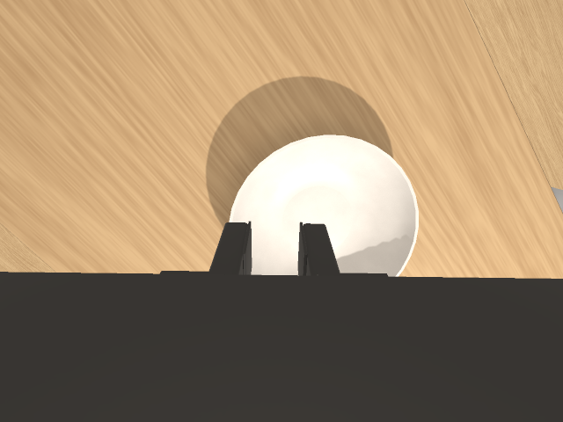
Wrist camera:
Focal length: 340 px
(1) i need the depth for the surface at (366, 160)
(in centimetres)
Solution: Relative to the camera, the surface at (366, 160) sits at a depth of 34.2 cm.
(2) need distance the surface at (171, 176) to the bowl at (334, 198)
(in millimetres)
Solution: The 3D distance between the surface at (171, 176) and the bowl at (334, 198) comes to 176 mm.
